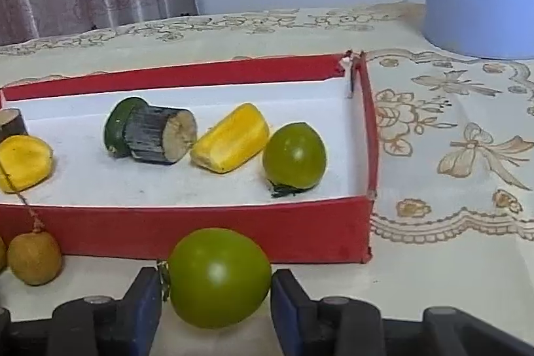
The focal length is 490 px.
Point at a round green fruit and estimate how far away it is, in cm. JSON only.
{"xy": [219, 286], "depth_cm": 13.5}
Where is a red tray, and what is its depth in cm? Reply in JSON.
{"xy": [125, 231], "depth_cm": 22.2}
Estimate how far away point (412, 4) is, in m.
0.62
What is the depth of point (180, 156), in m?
0.32
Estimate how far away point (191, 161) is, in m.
0.32
